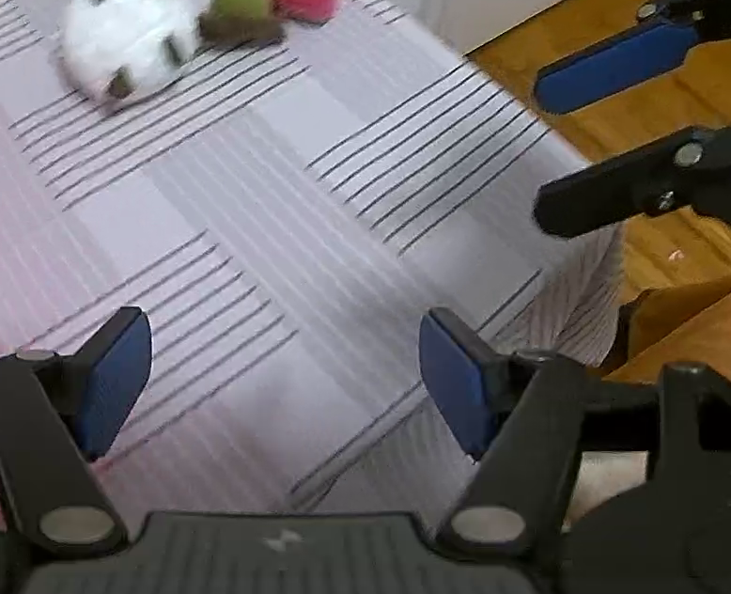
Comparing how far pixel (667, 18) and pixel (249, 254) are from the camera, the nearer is pixel (667, 18).
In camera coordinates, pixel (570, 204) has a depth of 17.4 centimetres.
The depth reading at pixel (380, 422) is 32.8 centimetres.
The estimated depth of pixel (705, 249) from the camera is 120.4 centimetres.
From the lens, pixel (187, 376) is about 32.4 centimetres away.
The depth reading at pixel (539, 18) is 142.5 centimetres.
